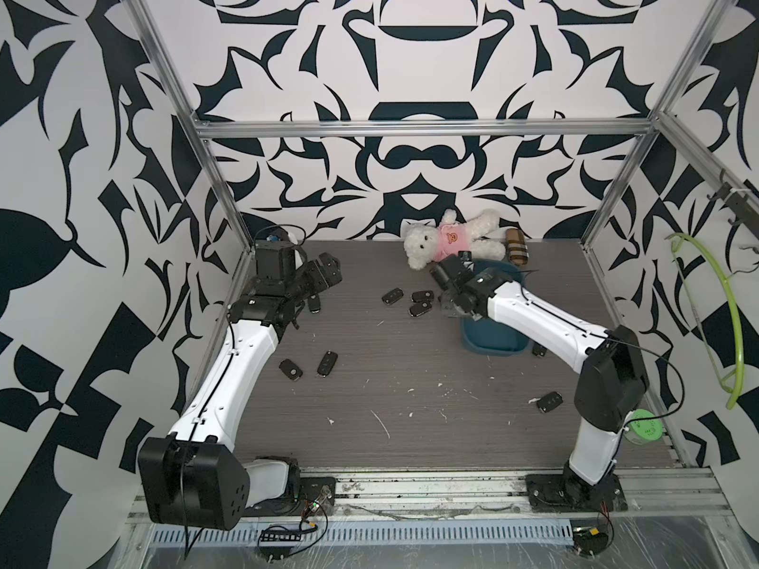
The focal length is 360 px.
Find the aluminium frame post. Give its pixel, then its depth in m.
(222, 184), 1.056 m
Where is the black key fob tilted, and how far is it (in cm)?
(391, 296), 106.2 cm
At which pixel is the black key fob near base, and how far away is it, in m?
(547, 404), 0.866 m
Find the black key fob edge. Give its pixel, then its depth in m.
(417, 297), 1.065 m
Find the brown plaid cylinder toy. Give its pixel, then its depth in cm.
(518, 251), 116.4 cm
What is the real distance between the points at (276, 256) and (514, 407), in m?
0.661
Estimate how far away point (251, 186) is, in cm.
109.4
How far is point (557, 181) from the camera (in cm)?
109.2
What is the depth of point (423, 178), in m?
1.085
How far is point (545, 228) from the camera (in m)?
1.242
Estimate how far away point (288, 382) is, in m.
0.919
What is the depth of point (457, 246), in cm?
111.9
